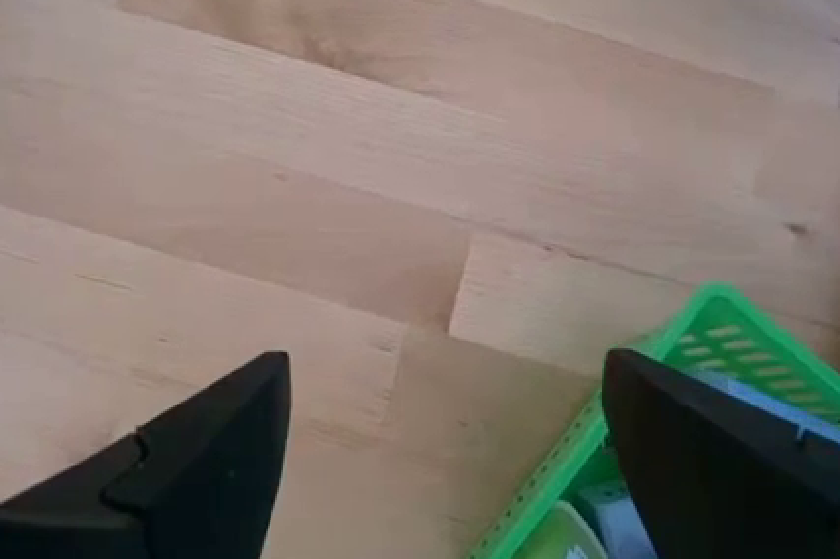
forward reach from the fingertips to the green basket near [722, 335] = 0.105 m.
the green basket near [722, 335] offset left or right of the fingertips = 0.103 m right.
